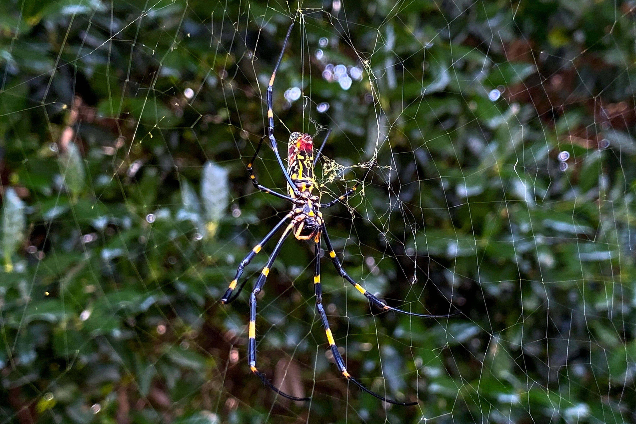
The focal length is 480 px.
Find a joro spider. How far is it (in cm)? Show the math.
Location: (300, 229)
Opposite edges: (290, 25), (306, 398)
Span in pixels = √((306 - 290)² + (398 - 25)²) = 373 px
Real span ≈ 8.0 cm
Distance = focal length × real span / span in pixels = 480 × 8.0 / 373 = 10.3 cm
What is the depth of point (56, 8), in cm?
9.1
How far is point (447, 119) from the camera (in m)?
0.110
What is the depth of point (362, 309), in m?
0.110
